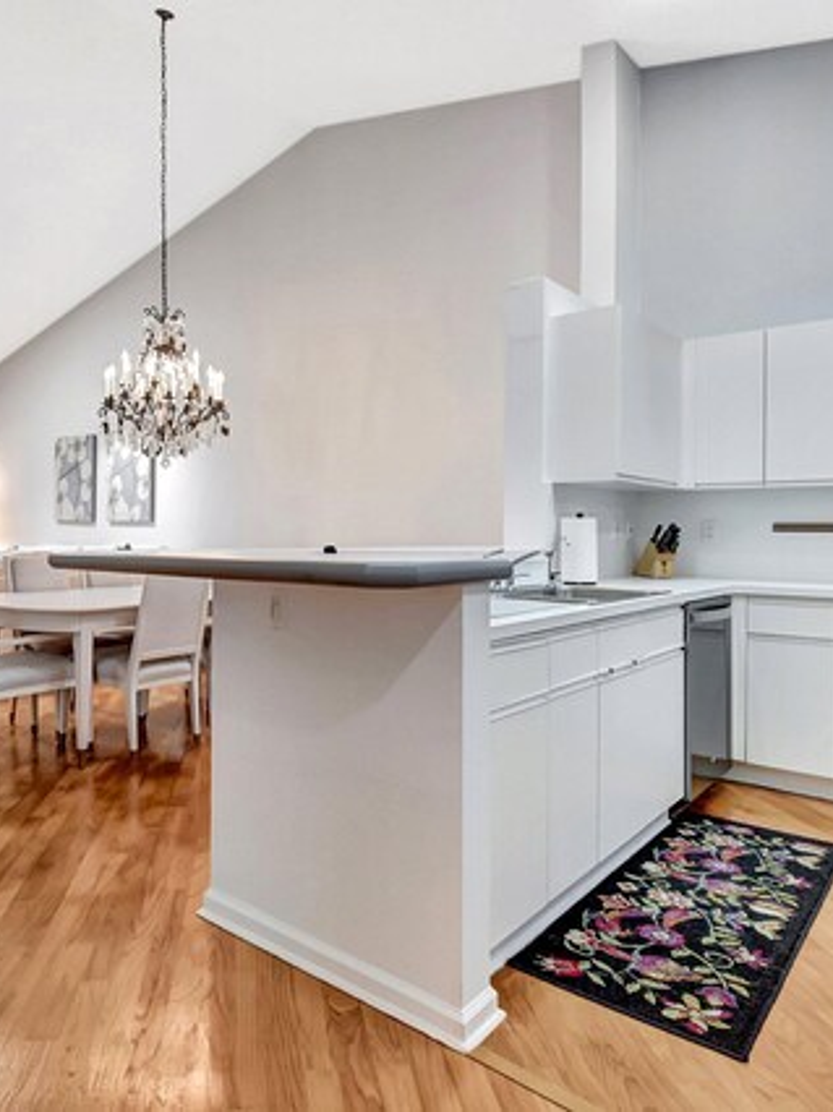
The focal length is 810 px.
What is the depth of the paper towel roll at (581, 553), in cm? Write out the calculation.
Edge pixels: (578, 514), (578, 584)
True size ≈ 31.1 cm
Size in the image = 584 − 514 = 70 px
Depth = focal length × true size / size in the image = 810 × 31.1 / 70 = 359.9 cm
